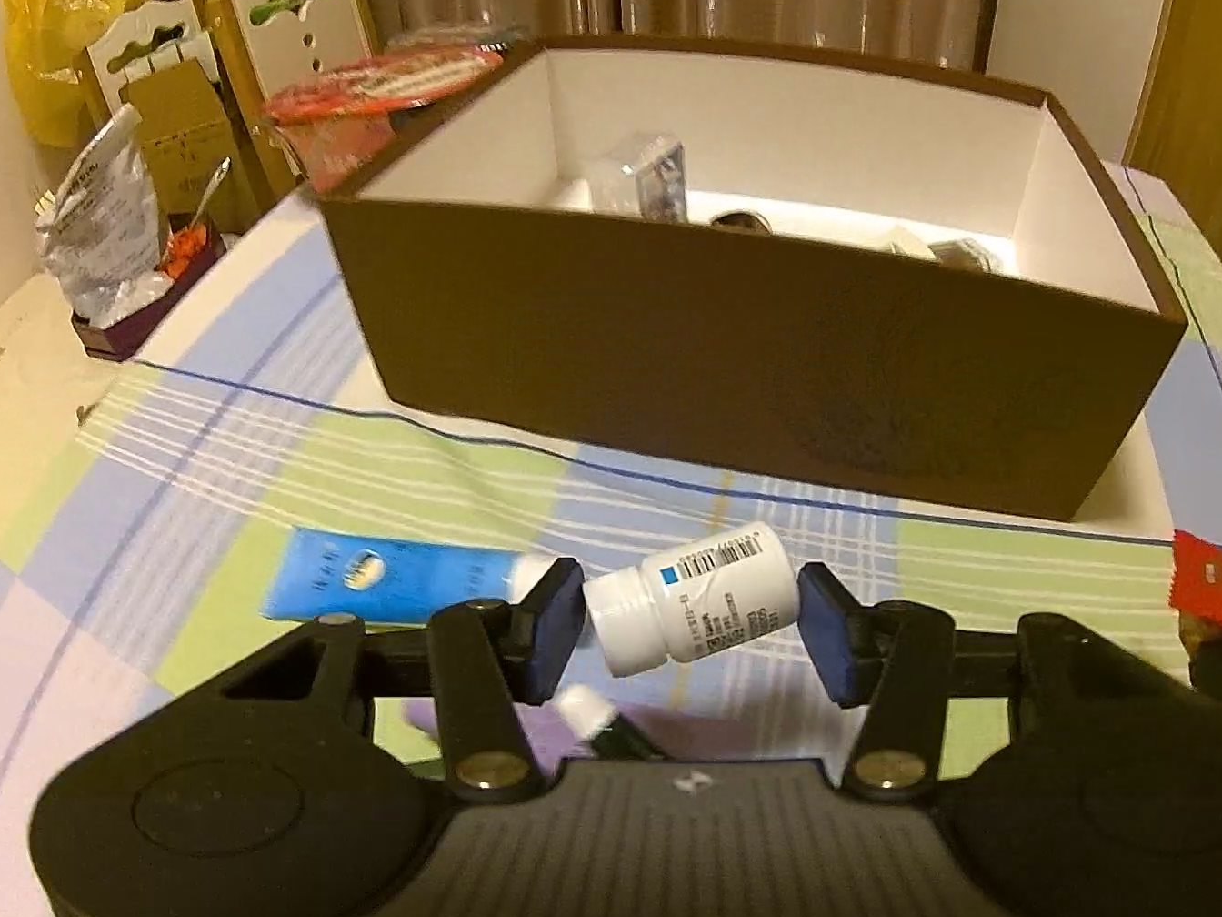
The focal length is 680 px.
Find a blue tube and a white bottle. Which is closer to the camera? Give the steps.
Blue tube: at (370, 579), depth: about 23.5 cm
White bottle: at (708, 595), depth: about 14.4 cm
Compare the depths: 14.4 < 23.5
Closer to the camera: white bottle
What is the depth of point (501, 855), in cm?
4.6
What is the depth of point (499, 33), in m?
0.50
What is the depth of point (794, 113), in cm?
40.3
